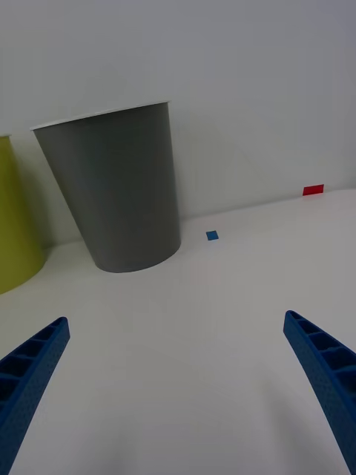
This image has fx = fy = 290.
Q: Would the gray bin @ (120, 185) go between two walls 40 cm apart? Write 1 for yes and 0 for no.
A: 1
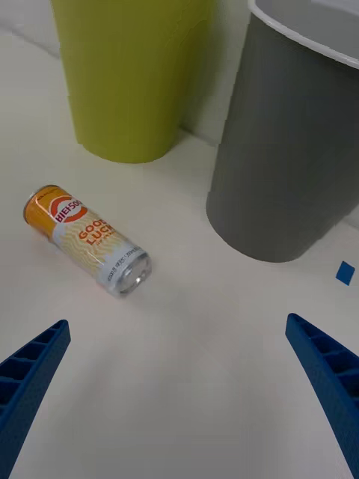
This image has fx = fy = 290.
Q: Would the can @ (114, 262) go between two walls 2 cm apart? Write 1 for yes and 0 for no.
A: 0
